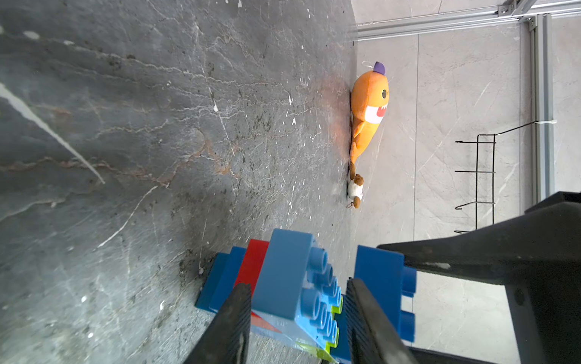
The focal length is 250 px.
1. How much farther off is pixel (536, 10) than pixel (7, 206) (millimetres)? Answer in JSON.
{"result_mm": 499}
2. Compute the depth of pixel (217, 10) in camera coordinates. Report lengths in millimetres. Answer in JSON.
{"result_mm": 153}
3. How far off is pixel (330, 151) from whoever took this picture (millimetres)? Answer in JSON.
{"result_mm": 465}
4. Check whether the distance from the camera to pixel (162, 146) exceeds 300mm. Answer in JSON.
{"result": false}
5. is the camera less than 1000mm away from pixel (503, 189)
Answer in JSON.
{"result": true}
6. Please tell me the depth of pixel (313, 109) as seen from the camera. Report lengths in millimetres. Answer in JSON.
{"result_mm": 352}
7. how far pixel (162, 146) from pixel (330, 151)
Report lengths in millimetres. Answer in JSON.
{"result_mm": 367}
